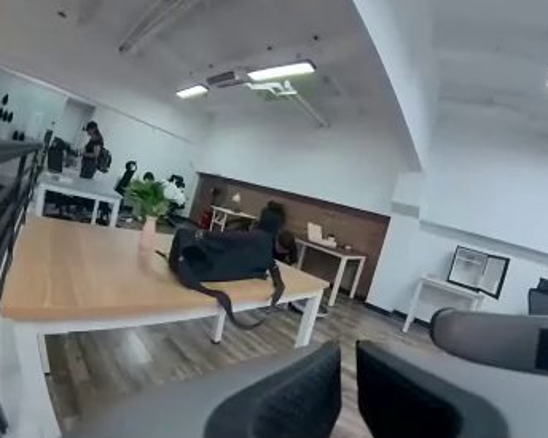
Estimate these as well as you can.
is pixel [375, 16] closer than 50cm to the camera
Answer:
no
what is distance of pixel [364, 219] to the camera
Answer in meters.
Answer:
approx. 3.54m
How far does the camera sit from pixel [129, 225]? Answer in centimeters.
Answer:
approx. 443cm
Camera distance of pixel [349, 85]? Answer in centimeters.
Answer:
approx. 340cm
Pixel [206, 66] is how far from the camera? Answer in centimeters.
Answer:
approx. 459cm
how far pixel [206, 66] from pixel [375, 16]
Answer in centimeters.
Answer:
approx. 447cm
